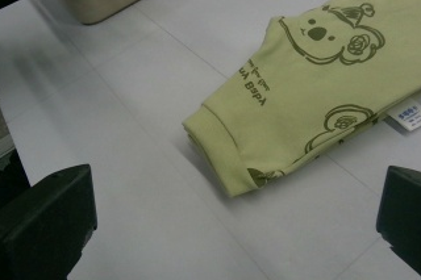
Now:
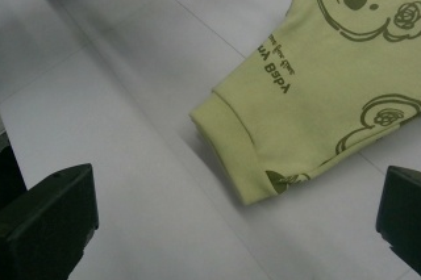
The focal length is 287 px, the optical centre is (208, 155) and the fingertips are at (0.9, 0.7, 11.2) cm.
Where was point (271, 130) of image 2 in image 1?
[251, 135]
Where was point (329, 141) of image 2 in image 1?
[299, 143]
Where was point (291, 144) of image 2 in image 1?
[268, 146]
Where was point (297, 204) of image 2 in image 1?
[276, 197]
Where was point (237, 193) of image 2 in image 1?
[223, 188]
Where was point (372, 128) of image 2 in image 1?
[333, 131]
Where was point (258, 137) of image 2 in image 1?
[240, 141]
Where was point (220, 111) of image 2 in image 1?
[208, 120]
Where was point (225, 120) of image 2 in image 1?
[213, 127]
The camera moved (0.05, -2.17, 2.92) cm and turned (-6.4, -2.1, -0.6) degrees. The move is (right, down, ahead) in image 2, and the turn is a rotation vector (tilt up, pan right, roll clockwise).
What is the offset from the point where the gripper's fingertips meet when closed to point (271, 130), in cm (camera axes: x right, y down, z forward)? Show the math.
Match in image 1: (251, 135)
Lens distortion: small
With the camera's turn undone = (251, 135) rotated by (6.4, 2.1, 0.6) degrees = (263, 103)
Disparity in y = 103 − 130 = -27 px
Pixels from centre = 103 − 155 = -52 px
Depth = (focal length × move down − pixels from centre × move ahead) / disparity = (287 × (-2.17) − (-52) × 2.92) / (-27) = (-622.79 − (-151.84)) / (-27) = -470.95 / (-27) = 17.4 cm
Right of the camera = (x − centre x) × depth / focal length = (271 − 208) × 17.4 / 287 = 3.8 cm
Down from the camera = (y − centre y) × depth / focal length = (130 − 155) × 17.4 / 287 = -1.5 cm
Offset = (right, down, depth) − fingertips = (3.8, -1.5, 17.4) − (0.9, 0.7, 11.2) = (2.9, -2.2, 6.2) cm
Between the fingers? no
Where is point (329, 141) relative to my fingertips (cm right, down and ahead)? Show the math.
Match in image 1: (299, 143)
Lens distortion: small
With the camera's turn undone = (299, 143) rotated by (6.4, 2.1, 0.6) degrees = (312, 111)
Disparity in y = 111 − 141 = -30 px
Pixels from centre = 111 − 155 = -44 px
Depth = (focal length × move down − pixels from centre × move ahead) / disparity = (287 × (-2.17) − (-44) × 2.92) / (-30) = (-622.79 − (-128.48)) / (-30) = -494.31 / (-30) = 16.5 cm
Right of the camera = (x − centre x) × depth / focal length = (329 − 208) × 16.5 / 287 = 7.0 cm
Down from the camera = (y − centre y) × depth / focal length = (141 − 155) × 16.5 / 287 = -0.8 cm
Offset = (right, down, depth) − fingertips = (7.0, -0.8, 16.5) − (0.9, 0.7, 11.2) = (6.1, -1.5, 5.3) cm
Between the fingers? no
